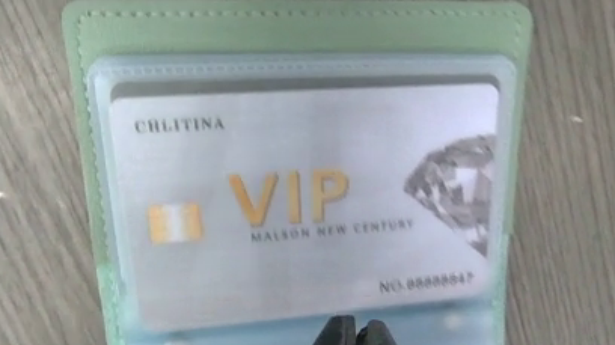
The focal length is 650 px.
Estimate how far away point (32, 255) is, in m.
0.150
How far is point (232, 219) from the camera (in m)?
0.147
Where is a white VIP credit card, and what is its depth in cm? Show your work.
Location: (305, 198)
Endpoints: (112, 208), (501, 206)
Span in the image = sqrt((501 - 112)**2 + (208 - 206)**2) = 389 px
Real span ~ 9.1 cm
Distance from the camera = focal length * real span / span in the image = 650 * 9.1 / 389 = 15.2 cm
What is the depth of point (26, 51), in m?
0.137
